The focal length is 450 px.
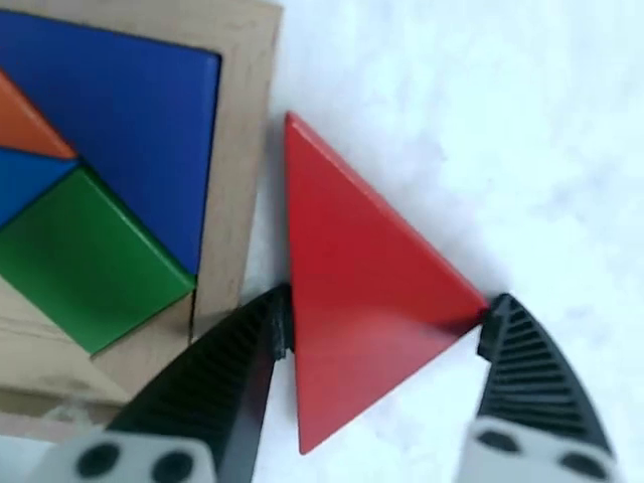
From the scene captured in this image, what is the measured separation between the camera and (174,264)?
0.326ft

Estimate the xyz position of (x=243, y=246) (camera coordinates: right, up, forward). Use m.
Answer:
(-0.020, -0.001, 0.100)

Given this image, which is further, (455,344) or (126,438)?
(455,344)

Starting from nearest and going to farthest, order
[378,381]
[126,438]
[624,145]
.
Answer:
[126,438], [624,145], [378,381]

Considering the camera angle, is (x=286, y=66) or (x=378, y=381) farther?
(x=378, y=381)

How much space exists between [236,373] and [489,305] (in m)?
0.06

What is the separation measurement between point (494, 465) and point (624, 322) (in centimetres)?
6.8

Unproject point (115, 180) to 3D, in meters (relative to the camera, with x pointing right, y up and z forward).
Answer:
(-0.044, 0.012, 0.092)

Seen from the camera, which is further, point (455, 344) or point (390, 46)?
point (455, 344)

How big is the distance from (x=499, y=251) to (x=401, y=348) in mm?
34

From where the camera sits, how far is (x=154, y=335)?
111mm

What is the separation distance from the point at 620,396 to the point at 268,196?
11.2 cm

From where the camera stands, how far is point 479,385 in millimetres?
127

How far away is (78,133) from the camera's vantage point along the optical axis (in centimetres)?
8.8

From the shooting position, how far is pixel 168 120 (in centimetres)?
8.7

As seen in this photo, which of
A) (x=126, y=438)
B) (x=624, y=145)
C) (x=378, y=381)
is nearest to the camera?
(x=126, y=438)

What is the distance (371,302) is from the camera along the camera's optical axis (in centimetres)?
10.7

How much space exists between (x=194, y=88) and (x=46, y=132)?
3.0cm

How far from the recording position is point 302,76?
9.1 centimetres

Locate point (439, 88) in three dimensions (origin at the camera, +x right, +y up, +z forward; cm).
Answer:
(2.1, 3.1, 9.1)

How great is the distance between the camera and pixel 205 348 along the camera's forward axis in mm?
96

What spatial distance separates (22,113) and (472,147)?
0.293 ft

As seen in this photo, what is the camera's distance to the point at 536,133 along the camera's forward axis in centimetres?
9.5
